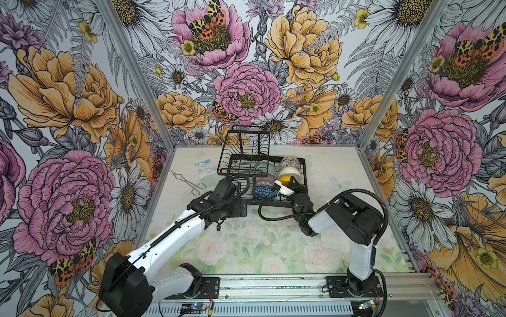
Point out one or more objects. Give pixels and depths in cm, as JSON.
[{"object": "small blue white packet", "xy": [204, 168], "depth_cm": 112.0}]
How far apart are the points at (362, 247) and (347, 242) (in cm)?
34.9
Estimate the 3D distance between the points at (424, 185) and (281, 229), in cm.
61.7
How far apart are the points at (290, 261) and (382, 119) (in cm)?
87.8
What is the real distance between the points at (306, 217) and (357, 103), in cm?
69.2
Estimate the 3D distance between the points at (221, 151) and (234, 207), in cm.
26.7
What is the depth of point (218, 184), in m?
0.63
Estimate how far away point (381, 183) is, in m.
1.10
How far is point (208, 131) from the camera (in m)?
1.20
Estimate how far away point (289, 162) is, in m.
1.10
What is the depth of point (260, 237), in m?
0.88
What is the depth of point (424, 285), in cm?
77.5
